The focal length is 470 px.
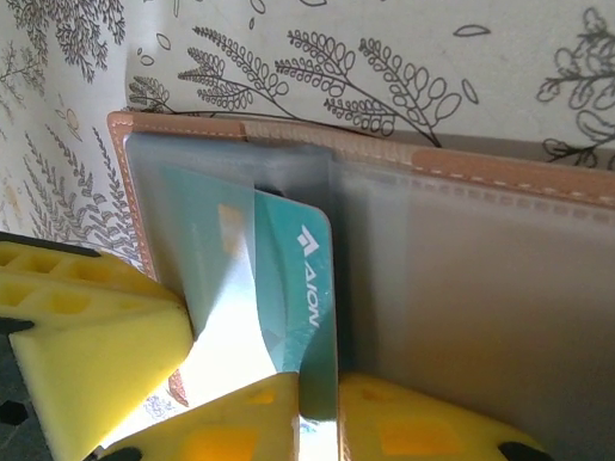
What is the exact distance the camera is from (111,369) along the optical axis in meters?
0.11

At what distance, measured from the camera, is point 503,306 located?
6.8 cm

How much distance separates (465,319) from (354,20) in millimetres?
50

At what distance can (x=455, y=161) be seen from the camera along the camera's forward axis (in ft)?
0.22

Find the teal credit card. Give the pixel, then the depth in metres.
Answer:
(303, 276), 0.081 metres

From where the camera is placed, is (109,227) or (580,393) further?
(109,227)

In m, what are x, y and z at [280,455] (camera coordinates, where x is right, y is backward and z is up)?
(-0.004, -0.062, -0.030)

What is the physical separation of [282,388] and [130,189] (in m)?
0.08

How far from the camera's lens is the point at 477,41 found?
0.202 ft

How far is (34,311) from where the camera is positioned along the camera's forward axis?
0.10 m

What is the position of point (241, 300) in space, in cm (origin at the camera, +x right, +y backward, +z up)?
(-1.4, -10.0, -1.5)

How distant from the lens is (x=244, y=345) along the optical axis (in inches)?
4.23

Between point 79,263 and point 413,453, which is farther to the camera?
point 79,263

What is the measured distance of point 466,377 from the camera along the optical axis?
0.08 m

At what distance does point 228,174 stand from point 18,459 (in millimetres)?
77

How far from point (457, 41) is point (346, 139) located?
24mm

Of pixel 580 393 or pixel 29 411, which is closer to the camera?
pixel 580 393

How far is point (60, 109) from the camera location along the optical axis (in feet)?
0.55
